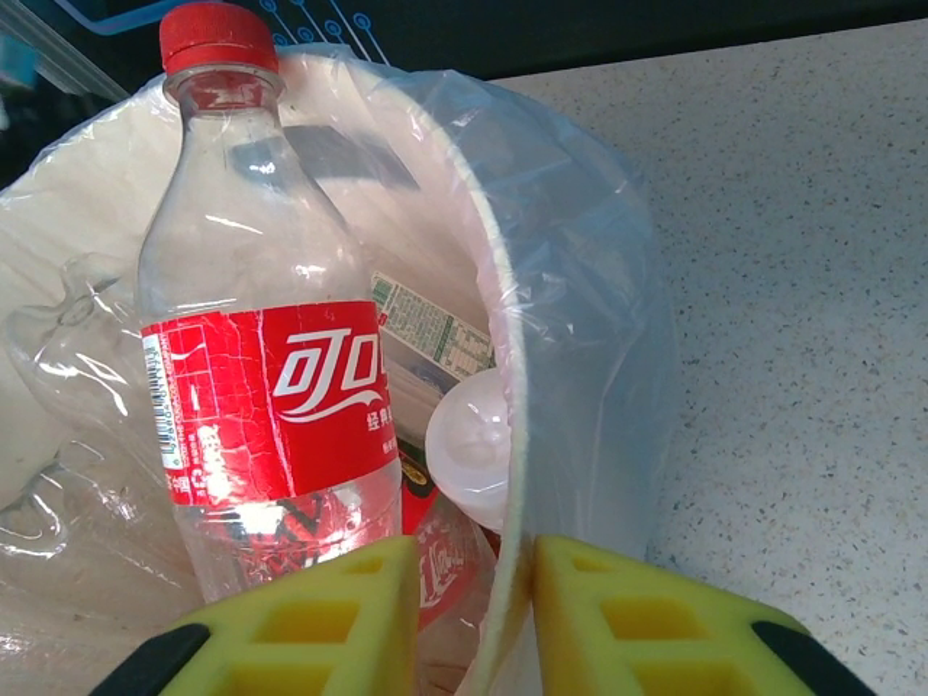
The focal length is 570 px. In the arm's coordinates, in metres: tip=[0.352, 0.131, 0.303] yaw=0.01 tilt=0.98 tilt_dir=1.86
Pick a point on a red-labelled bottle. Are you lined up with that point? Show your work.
Red-labelled bottle: at (270, 392)
Spot straight below the gripper: (663, 614)
Offset right in the image: about -0.055 m
Offset up in the image: about 0.042 m
Image right, in the arm's axes = (cos(yaw), sin(yaw)) = (cos(0.01), sin(0.01)) = (1.000, 0.010)
Image up, in the arm's axes = (-sin(yaw), cos(yaw)) = (-0.010, 1.000)
Move = offset right * image right + offset up * image up = -0.055 * (1.000, 0.010) + 0.042 * (-0.010, 1.000) = (-0.055, 0.041) m
Target = tip + move = (0.352, 0.131) + (-0.055, 0.041) = (0.297, 0.172) m
Distance to move = sqrt((-0.055)^2 + 0.041^2) = 0.069 m
Lined up (within 0.02 m)? 0.069 >= 0.02, so no
